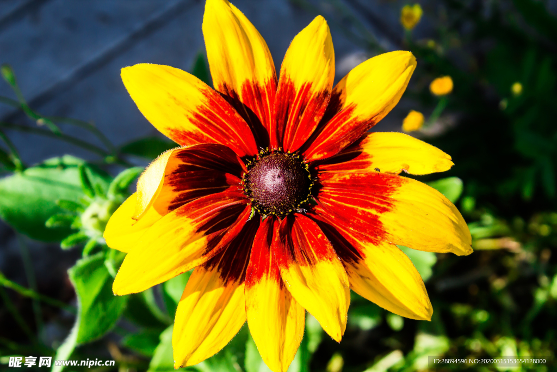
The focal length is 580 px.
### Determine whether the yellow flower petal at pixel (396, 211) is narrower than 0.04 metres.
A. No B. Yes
B. Yes

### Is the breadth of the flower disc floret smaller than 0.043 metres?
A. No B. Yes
B. Yes

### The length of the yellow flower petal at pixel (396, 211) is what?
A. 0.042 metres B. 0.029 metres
A. 0.042 metres

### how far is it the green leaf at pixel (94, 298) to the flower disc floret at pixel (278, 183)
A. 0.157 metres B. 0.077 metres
B. 0.077 metres

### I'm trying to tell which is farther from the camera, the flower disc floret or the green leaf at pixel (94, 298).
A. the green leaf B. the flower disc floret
A. the green leaf

